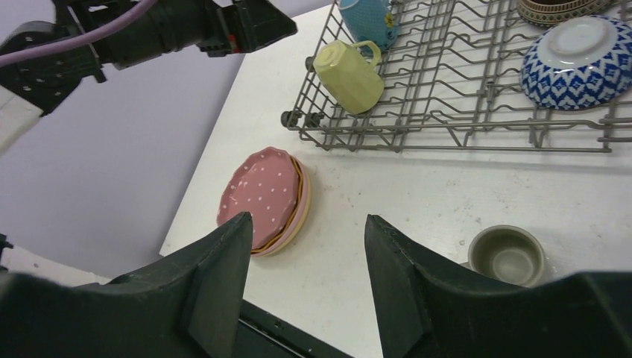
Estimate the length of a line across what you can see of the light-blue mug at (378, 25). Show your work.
Physical span ≈ 9.9 cm
Edge pixels: (346, 25), (399, 25)
Span in the image = 399 - 346 = 53 px
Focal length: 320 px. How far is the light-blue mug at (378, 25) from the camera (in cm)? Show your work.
Distance = focal length · physical span / span in the image = 320 · 9.9 / 53 = 59.8 cm
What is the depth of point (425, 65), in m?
0.539
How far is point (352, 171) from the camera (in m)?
0.546
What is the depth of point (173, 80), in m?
0.831
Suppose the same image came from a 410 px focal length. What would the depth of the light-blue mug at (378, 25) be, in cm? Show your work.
Distance = focal length · physical span / span in the image = 410 · 9.9 / 53 = 76.6 cm
